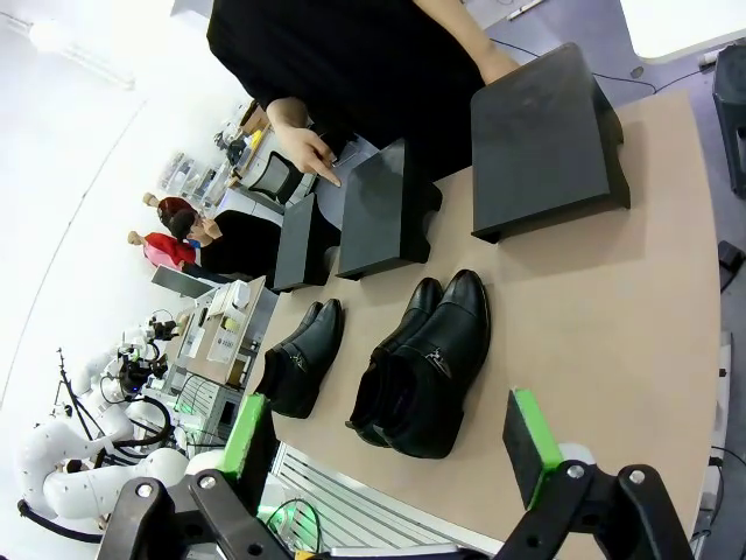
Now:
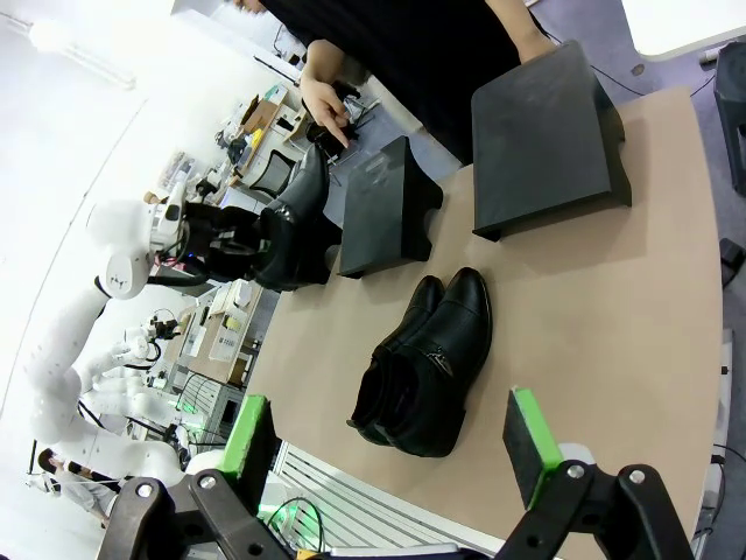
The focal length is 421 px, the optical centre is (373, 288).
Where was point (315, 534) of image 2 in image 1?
[313, 536]
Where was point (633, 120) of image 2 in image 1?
[632, 123]
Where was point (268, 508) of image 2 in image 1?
[267, 509]
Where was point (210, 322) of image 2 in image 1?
[208, 323]
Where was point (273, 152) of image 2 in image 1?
[272, 153]
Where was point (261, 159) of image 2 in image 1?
[260, 160]
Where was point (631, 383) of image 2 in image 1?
[629, 384]
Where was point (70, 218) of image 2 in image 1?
[69, 219]
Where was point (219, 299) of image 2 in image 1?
[218, 300]
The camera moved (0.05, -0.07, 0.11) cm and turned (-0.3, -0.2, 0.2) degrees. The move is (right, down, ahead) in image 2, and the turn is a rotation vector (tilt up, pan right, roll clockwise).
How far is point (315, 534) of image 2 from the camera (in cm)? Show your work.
In image 1: (313, 536)
Lens distortion: too large to triangulate
Estimated depth ~ 88.4 cm
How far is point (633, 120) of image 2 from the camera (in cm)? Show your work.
In image 1: (632, 123)
Lens distortion: too large to triangulate
Estimated depth ~ 48.4 cm
